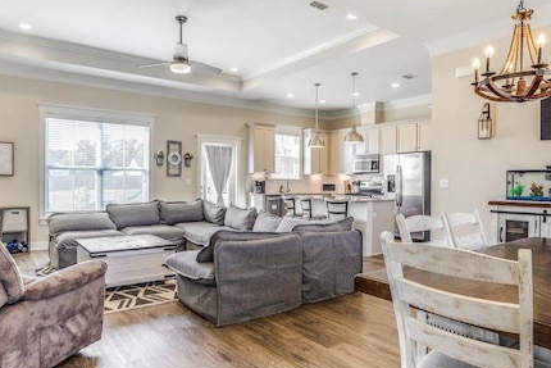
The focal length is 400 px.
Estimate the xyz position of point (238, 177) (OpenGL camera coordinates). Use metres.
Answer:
(-0.84, 0.14, -9.00)

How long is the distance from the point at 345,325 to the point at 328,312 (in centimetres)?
33

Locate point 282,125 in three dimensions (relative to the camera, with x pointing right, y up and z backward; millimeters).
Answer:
(160, 1448, -9837)

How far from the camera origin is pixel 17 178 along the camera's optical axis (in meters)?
6.37

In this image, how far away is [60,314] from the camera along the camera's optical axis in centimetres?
242

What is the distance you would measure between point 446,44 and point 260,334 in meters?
4.27

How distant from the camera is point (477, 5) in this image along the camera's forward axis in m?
4.24

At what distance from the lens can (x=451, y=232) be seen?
2.52 m

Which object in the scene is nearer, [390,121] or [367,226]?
[367,226]

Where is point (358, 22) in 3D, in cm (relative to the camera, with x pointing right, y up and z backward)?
(107, 211, -527)

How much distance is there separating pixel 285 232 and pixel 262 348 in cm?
117

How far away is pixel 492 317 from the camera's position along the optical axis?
3.84 feet

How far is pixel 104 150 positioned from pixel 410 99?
6584 millimetres

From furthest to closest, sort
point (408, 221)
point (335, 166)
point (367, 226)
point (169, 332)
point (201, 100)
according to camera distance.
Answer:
point (335, 166)
point (201, 100)
point (367, 226)
point (169, 332)
point (408, 221)

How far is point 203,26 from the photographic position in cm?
534

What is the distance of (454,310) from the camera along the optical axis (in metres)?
1.23

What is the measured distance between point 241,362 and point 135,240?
101 inches

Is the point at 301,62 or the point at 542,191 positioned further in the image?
the point at 301,62

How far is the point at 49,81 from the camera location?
6.65 meters

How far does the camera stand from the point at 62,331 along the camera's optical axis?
96.3 inches

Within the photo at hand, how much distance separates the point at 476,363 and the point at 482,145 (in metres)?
4.29

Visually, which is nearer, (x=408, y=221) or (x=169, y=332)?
(x=408, y=221)

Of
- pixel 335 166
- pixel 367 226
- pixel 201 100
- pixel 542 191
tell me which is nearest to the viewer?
pixel 542 191
